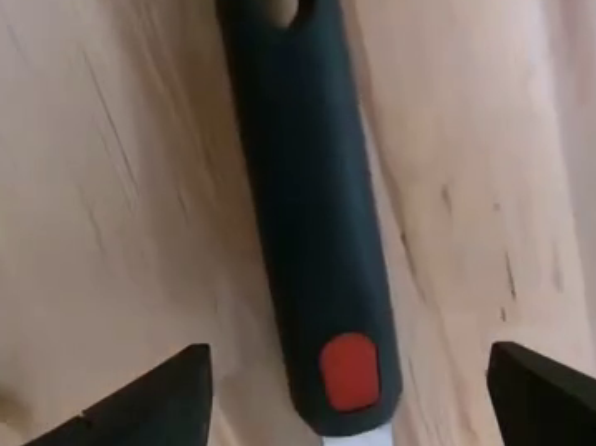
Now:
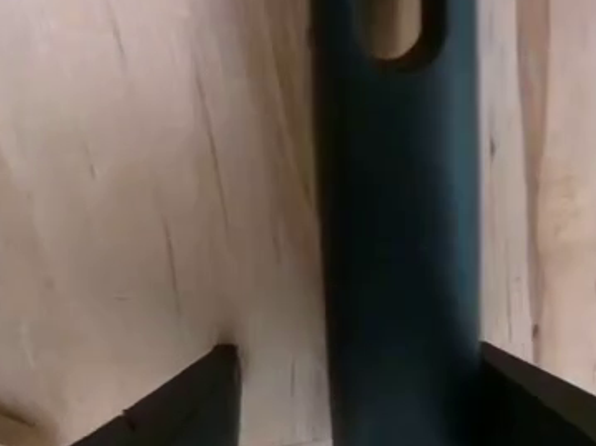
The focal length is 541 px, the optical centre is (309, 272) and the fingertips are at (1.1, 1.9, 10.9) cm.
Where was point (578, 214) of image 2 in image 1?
[413, 138]
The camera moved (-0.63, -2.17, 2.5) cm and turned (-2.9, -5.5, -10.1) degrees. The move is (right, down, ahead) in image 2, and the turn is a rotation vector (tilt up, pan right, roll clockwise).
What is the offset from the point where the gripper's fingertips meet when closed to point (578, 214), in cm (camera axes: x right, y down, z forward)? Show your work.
In image 1: (413, 138)
Lens distortion: small
Without the rotation = (413, 138) rotated by (2.9, 5.5, 10.1) degrees = (495, 131)
Disparity in x = 495 − 578 = -83 px
Pixels from centre = 495 − 309 = 186 px
Depth = (focal length × move right − pixels from centre × move ahead) ÷ disparity = (541 × (-0.63) − 186 × 2.5) ÷ (-83) = (-340.83 − 465) ÷ (-83) = -805.83 ÷ (-83) = 9.7 cm
Right of the camera = (x − centre x) × depth ÷ focal length = (578 − 309) × 9.7 ÷ 541 = 4.8 cm
Down from the camera = (y − centre y) × depth ÷ focal length = (214 − 272) × 9.7 ÷ 541 = -1.0 cm
From the fingertips = (right, down, depth) − fingertips = (4.8, -1.0, 9.7) − (1.1, 1.9, 10.9) = (3.7, -2.9, -1.2) cm
Would closing now pinch that exact spot? no
